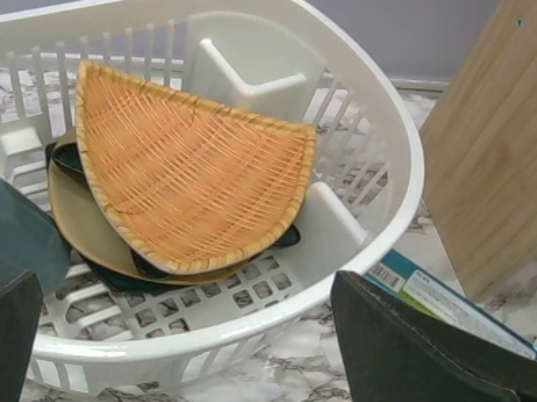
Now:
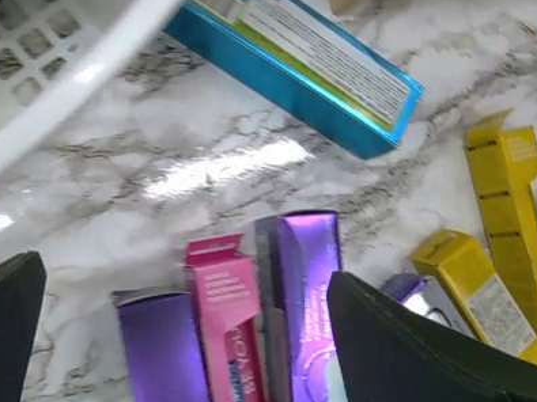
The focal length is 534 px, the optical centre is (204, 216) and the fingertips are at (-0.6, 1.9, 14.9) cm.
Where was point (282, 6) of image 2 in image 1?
[431, 285]
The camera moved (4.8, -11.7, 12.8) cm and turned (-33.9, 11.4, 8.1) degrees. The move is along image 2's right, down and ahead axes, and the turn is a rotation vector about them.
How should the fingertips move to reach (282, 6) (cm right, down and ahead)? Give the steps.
Same point in image 1: (431, 285)
Lens distortion: small
Corrected for the turn = (431, 285) rotated by (33.9, -11.4, -8.1) degrees = (315, -73)
Shift in y = -73 - 6 = -79 px
Pixels from centre = -73 - 216 = -289 px
Depth = (focal length × move down - pixels from centre × move ahead) / shift = (534 × (-11.7) - (-289) × 12.8) / (-79) = (-6247.8 - (-3699.2)) / (-79) = -2548.6 / (-79) = 32.3 cm
Right of the camera = (x - centre x) × depth / focal length = (282 - 204) × 32.3 / 534 = 4.7 cm
Down from the camera = (y - centre y) × depth / focal length = (6 - 216) × 32.3 / 534 = -12.7 cm
Offset = (right, down, depth) - fingertips = (4.7, -12.7, 32.3) - (-0.6, 1.9, 14.9) = (5.3, -14.6, 17.4) cm
Between the fingers? no
